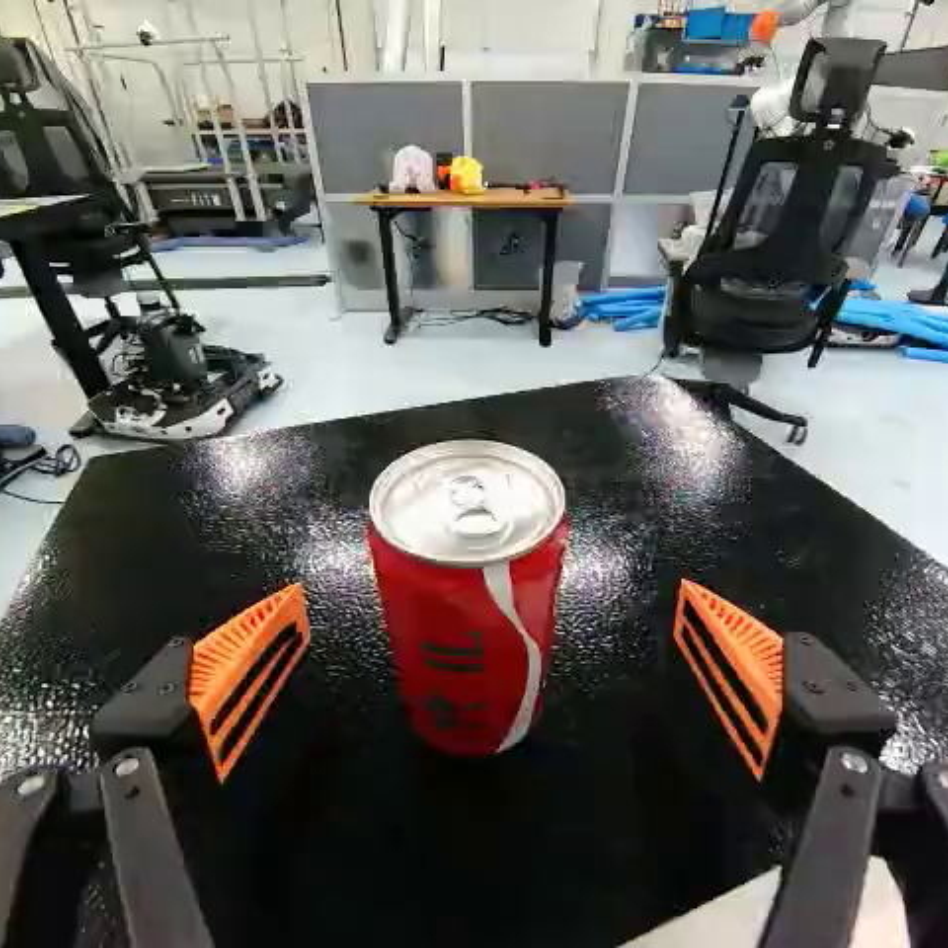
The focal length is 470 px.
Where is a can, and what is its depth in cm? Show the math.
Pixel: (463, 613)
Edges: (380, 597), (555, 597)
Size in pixels = 555 − 380 = 175 px
Physical size ≈ 4.9 cm
Depth = focal length × physical size ÷ size in pixels = 470 × 4.9 ÷ 175 = 13.2 cm
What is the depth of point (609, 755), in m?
0.18
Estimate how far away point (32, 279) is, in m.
1.60
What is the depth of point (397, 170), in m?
2.29
